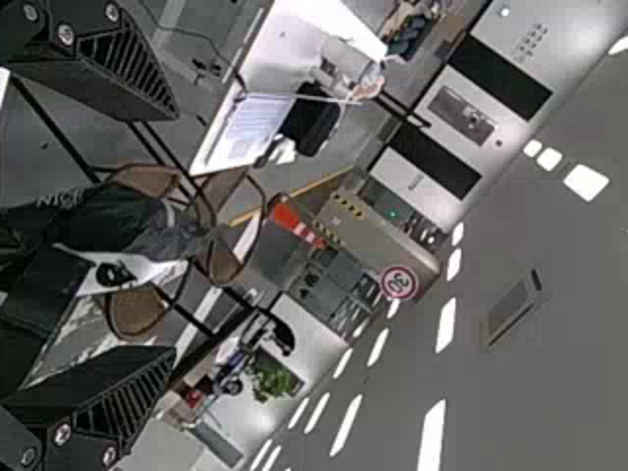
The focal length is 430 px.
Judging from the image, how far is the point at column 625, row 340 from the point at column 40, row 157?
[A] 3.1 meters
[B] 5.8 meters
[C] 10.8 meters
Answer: [A]
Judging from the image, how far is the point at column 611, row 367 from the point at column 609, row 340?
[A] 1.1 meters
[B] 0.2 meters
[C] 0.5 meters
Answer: [B]
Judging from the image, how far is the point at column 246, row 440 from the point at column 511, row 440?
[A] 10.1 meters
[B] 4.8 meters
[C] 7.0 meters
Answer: [C]
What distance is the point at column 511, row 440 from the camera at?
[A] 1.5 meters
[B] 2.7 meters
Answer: [B]
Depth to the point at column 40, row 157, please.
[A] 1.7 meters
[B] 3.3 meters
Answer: [A]
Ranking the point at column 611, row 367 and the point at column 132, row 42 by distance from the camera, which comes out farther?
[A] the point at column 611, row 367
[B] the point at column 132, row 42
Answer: [A]
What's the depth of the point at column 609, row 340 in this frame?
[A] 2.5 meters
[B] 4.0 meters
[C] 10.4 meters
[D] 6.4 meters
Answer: [A]
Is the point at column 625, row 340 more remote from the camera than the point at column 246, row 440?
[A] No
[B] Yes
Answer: [A]
